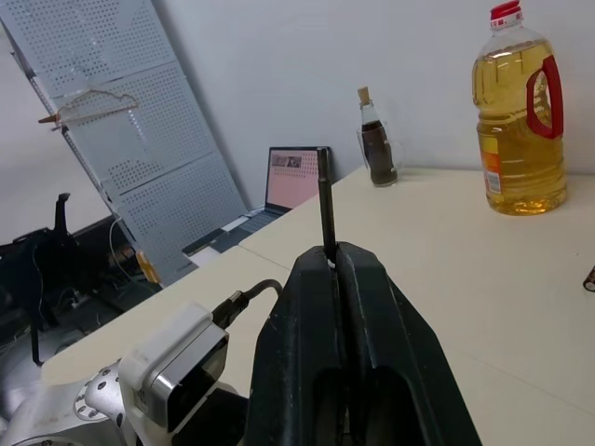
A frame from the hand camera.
Input: If I'm looking through this camera, how far away is the rod near (x=326, y=200)?
Output: About 10.1 centimeters
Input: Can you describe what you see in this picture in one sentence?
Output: My black gripper holds a thin dark rod upright over a pale tabletop, with a large bottle of yellow liquid, a small corked bottle of dark liquid and an open laptop further back, and a grey perforated panel to the left.
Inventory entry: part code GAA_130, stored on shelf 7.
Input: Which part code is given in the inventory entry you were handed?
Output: GAA_130
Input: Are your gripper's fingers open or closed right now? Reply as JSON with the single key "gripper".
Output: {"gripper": "closed"}
